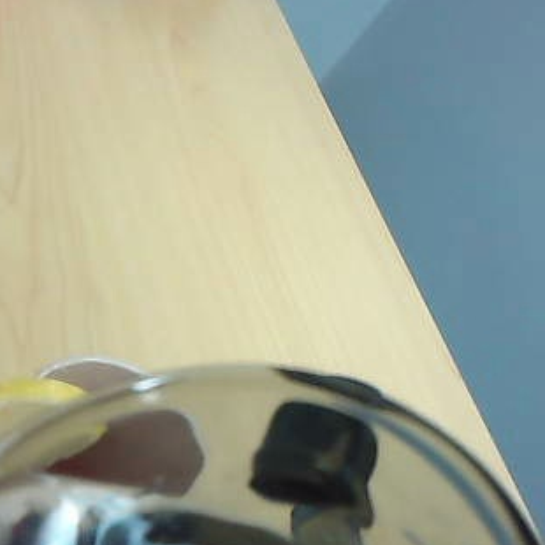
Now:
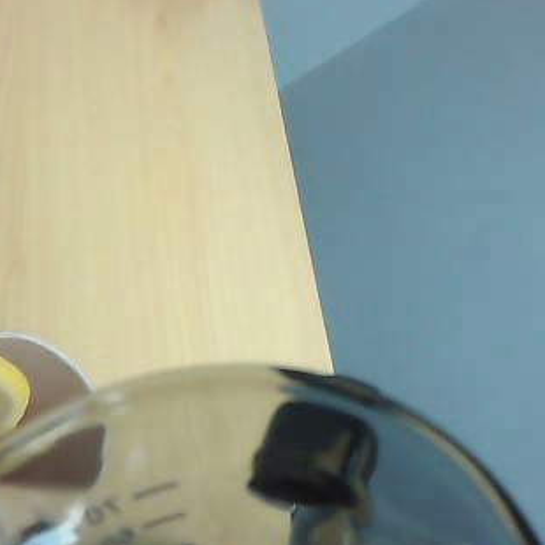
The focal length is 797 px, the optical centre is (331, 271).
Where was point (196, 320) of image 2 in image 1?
[279, 309]
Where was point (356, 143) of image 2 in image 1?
[416, 100]
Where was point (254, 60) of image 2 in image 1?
[278, 47]
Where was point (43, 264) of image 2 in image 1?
[116, 293]
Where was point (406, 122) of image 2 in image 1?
[461, 63]
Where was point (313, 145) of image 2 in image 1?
[376, 115]
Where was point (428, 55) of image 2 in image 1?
out of view
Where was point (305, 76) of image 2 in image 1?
[349, 51]
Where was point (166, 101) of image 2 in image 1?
[198, 110]
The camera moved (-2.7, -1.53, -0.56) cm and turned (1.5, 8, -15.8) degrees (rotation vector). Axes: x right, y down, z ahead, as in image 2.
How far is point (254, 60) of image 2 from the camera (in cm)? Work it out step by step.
In image 1: (278, 47)
Lens distortion: small
Without the rotation = (278, 47) rotated by (-1.5, -8, 15.8) degrees = (228, 45)
Parallax in x = 228 − 254 = -26 px
Pixels from centre = 228 − 331 = -103 px
Depth = (focal length × move right − pixels from centre × move ahead) / parallax = (797 × (-2.7) − (-103) × (-0.56)) / (-26) = (-2151.9 − 57.68) / (-26) = -2209.58 / (-26) = 85.0 cm
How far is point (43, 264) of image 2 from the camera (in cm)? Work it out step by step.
In image 1: (116, 293)
Lens distortion: small
Without the rotation = (116, 293) rotated by (-1.5, -8, 15.8) degrees = (-8, 237)
Parallax in x = -8 − 43 = -51 px
Pixels from centre = -8 − 331 = -339 px
Depth = (focal length × move right − pixels from centre × move ahead) / parallax = (797 × (-2.7) − (-339) × (-0.56)) / (-51) = (-2151.9 − 189.84) / (-51) = -2341.74 / (-51) = 45.9 cm
